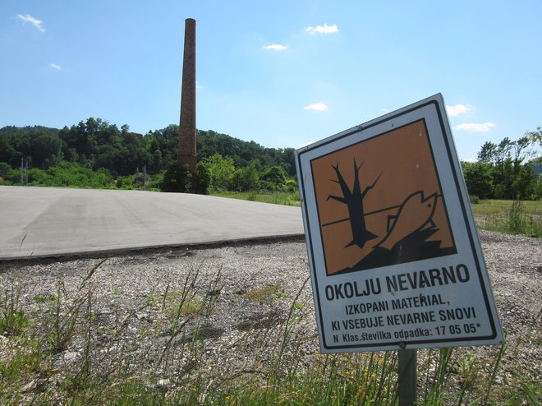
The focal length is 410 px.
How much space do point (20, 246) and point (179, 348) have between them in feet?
17.1

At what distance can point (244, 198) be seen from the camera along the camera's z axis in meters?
28.8

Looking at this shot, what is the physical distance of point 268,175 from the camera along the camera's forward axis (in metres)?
71.3

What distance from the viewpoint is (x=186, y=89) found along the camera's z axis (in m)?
43.1

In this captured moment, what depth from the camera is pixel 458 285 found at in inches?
46.3

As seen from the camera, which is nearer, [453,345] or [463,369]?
[453,345]

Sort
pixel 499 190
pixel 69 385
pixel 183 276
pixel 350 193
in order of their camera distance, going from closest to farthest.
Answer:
pixel 350 193, pixel 69 385, pixel 183 276, pixel 499 190

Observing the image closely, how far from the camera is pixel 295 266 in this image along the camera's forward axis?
6602mm

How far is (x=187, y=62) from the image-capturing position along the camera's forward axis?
141ft

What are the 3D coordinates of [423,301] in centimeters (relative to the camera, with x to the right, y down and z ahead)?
(46, 30, 125)

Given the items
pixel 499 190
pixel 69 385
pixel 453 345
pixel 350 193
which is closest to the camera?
pixel 453 345

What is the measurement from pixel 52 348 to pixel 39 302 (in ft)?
5.52

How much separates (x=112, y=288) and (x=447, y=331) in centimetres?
474

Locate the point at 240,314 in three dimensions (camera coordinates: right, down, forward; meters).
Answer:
(-0.32, 1.16, 4.32)

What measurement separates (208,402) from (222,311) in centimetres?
241

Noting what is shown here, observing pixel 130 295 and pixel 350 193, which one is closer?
pixel 350 193

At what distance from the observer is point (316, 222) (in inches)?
62.2

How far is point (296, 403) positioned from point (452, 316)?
1138 mm

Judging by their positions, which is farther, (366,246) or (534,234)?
(534,234)

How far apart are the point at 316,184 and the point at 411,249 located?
1.58 ft

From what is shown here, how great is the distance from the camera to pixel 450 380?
2869mm

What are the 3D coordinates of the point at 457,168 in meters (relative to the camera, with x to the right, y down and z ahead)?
(0.55, -0.10, 1.23)

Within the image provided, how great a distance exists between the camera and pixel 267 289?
514 cm
